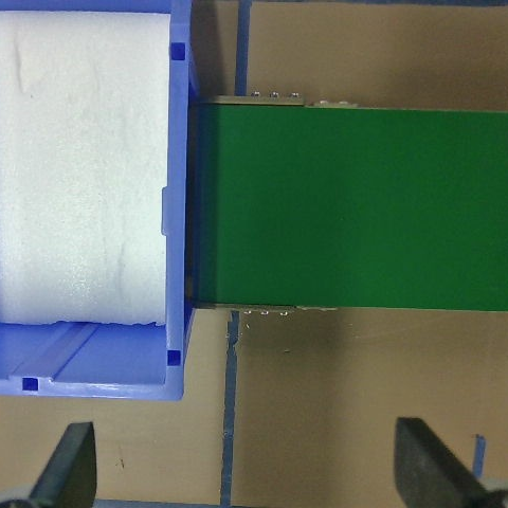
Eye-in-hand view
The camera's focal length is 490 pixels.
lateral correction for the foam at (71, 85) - Left
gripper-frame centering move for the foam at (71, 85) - Left: 0.118 m, up: 0.169 m
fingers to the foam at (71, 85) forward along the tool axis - 0.253 m
